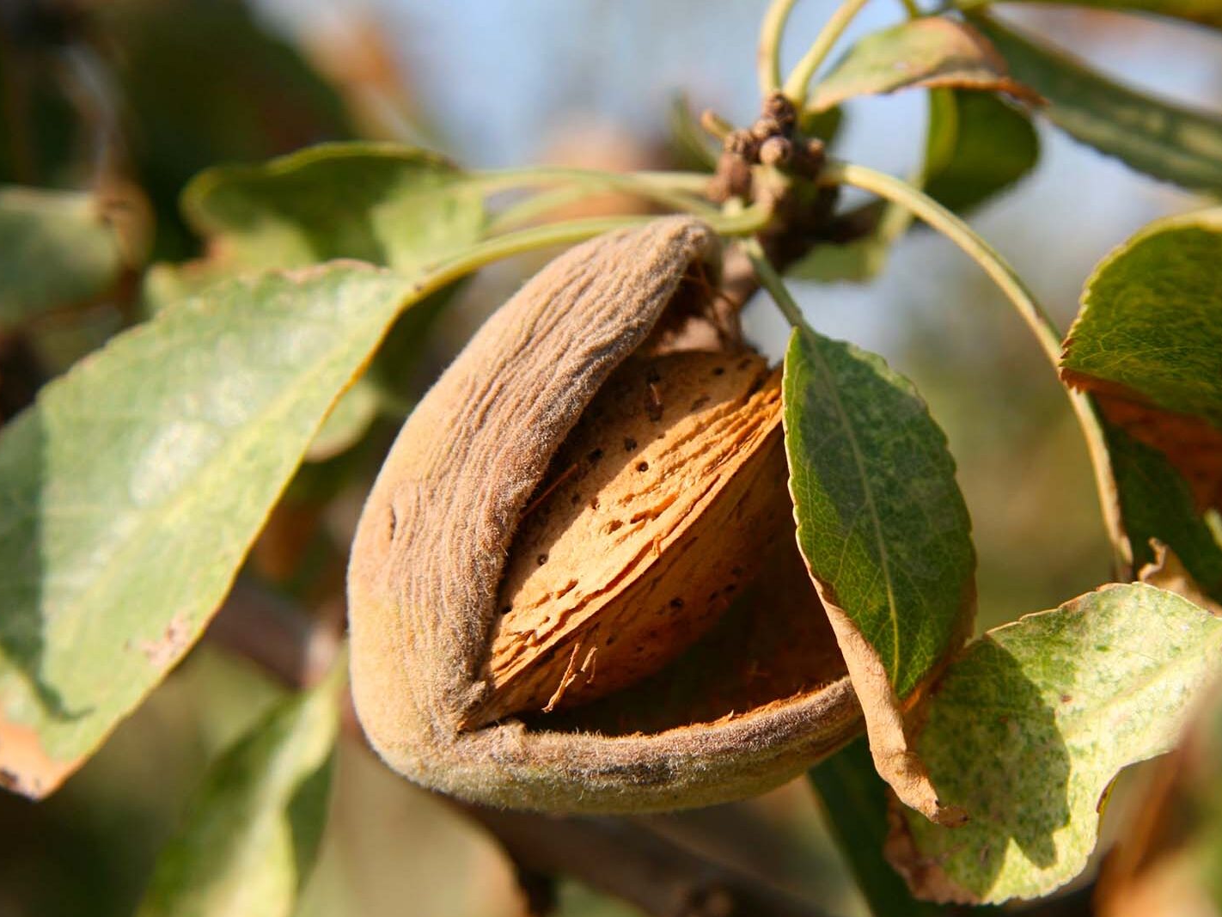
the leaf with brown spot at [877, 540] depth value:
0.14 m.
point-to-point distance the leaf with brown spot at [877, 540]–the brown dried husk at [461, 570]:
0.03 m.
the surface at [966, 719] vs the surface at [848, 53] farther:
The surface at [848, 53].
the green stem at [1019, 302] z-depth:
0.15 m.
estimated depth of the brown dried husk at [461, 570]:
0.14 m.
